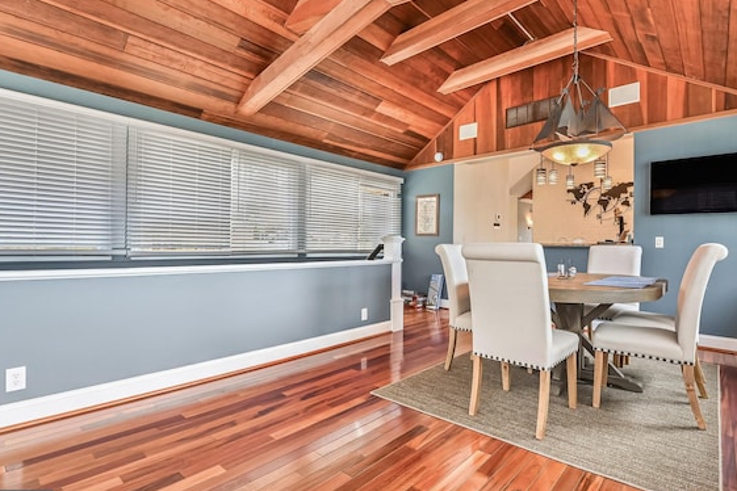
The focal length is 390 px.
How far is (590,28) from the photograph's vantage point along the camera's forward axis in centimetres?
373

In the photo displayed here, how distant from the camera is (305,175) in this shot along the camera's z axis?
16.0 ft

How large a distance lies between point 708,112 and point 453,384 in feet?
12.2

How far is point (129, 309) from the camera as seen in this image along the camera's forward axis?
2734mm

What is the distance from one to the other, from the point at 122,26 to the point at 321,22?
141 centimetres

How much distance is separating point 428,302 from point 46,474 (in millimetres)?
4824

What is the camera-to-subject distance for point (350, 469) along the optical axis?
5.99 feet

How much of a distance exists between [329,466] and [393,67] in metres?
3.94

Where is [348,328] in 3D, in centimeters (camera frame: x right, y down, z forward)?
(-20, 87, 408)

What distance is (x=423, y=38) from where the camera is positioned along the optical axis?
144 inches

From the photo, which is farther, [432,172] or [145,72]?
[432,172]

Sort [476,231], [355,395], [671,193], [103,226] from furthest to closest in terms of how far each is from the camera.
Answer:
1. [476,231]
2. [671,193]
3. [103,226]
4. [355,395]

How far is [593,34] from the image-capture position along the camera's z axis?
3738 mm

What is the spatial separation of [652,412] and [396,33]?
381 cm

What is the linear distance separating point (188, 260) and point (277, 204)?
1190 mm

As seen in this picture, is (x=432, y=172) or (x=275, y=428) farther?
(x=432, y=172)

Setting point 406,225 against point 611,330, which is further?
point 406,225

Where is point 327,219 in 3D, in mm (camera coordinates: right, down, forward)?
(-535, -345, 5190)

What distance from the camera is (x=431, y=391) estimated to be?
2.73m

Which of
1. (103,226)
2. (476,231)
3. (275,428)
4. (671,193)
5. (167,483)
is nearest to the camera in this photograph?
(167,483)

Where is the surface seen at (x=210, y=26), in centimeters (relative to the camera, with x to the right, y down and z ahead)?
(-124, -173, 309)

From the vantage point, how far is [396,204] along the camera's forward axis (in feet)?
20.9

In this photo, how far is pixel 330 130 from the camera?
15.8 feet
